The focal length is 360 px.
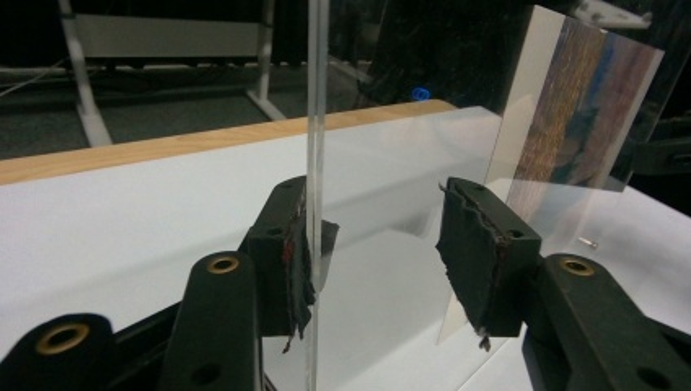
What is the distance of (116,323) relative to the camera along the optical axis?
191 millimetres

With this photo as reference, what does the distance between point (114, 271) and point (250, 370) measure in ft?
0.698

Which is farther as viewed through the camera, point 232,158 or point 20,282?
point 232,158

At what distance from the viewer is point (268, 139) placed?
39.7cm

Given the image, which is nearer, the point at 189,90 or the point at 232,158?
the point at 232,158

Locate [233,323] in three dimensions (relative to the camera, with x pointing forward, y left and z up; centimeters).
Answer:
(5.5, 1.8, -2.0)

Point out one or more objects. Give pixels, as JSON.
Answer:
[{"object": "small metal pin", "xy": [587, 241]}]

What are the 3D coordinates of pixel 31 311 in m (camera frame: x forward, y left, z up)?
(0.186, 0.166, -0.062)

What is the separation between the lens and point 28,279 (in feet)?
0.656

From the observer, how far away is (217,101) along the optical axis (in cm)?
180.2

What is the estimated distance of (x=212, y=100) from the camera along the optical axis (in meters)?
1.801

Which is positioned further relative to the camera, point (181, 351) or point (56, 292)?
point (56, 292)

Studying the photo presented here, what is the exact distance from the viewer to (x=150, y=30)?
1.424 metres

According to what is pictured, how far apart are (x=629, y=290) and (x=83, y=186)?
0.460 meters

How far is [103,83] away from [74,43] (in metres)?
0.431

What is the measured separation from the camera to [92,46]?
1.329 m

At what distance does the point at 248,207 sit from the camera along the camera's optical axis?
0.288m

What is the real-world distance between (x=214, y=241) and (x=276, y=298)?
19.2 centimetres
